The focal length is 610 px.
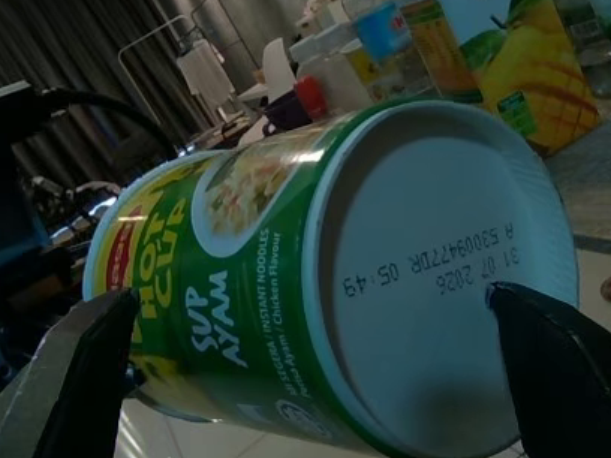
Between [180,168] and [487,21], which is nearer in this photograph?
[180,168]

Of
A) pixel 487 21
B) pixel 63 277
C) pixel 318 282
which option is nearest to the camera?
pixel 318 282

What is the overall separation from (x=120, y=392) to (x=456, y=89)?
0.337 metres

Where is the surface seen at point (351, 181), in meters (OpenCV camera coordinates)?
(0.007, -0.008, 0.101)

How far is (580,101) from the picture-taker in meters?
0.373

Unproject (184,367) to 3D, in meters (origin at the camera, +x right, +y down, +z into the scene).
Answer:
(-0.025, 0.028, 0.122)

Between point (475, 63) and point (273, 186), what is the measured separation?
0.291 m

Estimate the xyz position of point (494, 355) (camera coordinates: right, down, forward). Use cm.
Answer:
(3.4, 2.2, 11.1)

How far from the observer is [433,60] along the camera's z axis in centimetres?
39.3

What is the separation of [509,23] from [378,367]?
315mm

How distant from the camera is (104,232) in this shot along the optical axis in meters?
0.159

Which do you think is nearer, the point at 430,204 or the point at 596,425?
the point at 596,425

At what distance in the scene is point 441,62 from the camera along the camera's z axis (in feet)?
1.267

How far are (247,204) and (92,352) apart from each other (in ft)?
0.128

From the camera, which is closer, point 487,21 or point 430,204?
point 430,204

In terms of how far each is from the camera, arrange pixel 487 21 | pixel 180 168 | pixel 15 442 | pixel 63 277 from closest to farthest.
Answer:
1. pixel 15 442
2. pixel 180 168
3. pixel 63 277
4. pixel 487 21

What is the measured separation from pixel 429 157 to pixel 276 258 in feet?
0.113

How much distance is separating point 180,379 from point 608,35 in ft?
1.097

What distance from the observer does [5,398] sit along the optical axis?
72 millimetres

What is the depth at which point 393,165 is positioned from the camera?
4.17 inches

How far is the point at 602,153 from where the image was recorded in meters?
0.347

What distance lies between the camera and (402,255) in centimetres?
10.5

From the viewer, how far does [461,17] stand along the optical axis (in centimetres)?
35.4
